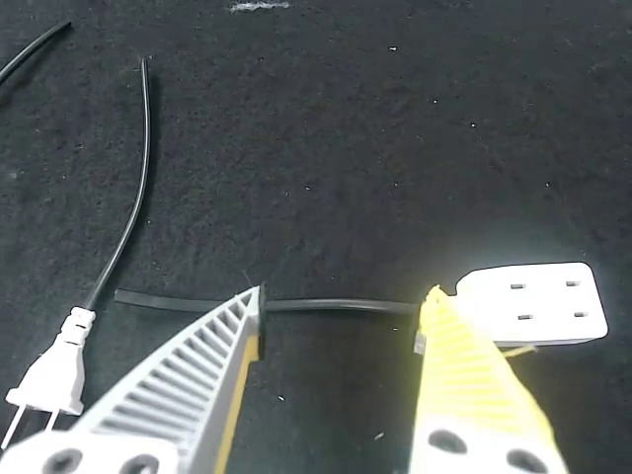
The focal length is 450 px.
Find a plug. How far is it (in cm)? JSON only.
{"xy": [54, 370], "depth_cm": 16.4}
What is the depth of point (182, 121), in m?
0.226
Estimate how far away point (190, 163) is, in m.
0.215
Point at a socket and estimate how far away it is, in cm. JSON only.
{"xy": [528, 305], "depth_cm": 17.0}
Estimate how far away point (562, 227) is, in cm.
20.5
